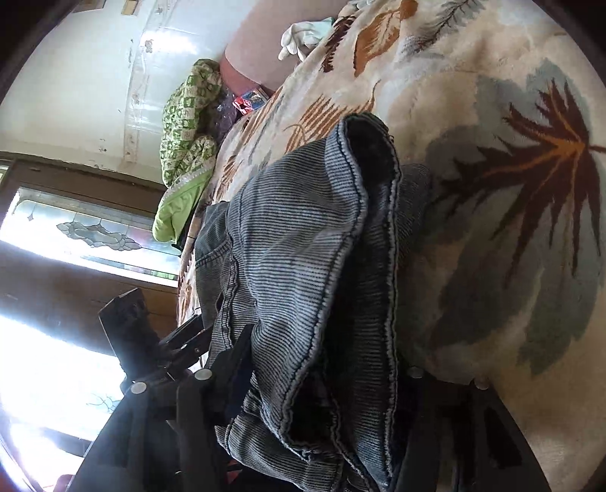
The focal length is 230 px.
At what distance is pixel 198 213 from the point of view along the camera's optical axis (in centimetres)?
67.8

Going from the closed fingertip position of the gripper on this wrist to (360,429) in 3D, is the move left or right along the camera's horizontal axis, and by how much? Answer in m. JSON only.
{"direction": "right", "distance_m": 0.018}

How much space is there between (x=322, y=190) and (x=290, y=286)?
0.130 ft

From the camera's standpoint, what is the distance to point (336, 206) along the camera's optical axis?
0.083 metres

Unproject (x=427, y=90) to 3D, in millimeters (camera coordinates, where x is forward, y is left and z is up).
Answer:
(82, -62, 91)

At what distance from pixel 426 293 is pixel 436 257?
0.016 meters

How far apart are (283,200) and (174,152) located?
2.481 feet

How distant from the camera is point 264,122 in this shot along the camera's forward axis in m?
0.410

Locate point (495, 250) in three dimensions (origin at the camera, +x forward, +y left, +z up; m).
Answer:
(0.069, -0.073, 0.006)

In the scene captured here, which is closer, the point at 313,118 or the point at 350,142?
the point at 350,142

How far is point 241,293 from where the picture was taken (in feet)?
0.473

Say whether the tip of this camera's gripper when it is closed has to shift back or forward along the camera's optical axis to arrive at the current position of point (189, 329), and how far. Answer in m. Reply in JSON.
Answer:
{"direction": "forward", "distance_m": 0.138}

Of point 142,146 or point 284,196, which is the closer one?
point 284,196

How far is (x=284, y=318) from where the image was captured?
84mm

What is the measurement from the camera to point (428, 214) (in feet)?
0.306

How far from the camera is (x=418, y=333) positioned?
0.089 metres

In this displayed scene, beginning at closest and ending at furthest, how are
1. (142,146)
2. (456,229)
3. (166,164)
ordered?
1. (456,229)
2. (166,164)
3. (142,146)

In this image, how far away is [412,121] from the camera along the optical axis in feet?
0.303

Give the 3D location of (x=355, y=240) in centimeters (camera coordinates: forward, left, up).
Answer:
(7.2, -1.5, 0.8)

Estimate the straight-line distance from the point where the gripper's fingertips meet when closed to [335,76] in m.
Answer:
0.297

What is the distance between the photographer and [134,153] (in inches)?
37.75

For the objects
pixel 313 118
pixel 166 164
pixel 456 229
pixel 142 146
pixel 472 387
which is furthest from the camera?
pixel 142 146

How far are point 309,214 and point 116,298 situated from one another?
0.776 ft

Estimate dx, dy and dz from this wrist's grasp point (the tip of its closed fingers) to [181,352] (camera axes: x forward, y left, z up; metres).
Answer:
(0.053, 0.117, -0.042)

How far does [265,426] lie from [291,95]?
0.427m

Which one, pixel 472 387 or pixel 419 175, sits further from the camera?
pixel 419 175

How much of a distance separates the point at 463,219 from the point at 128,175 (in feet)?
5.077
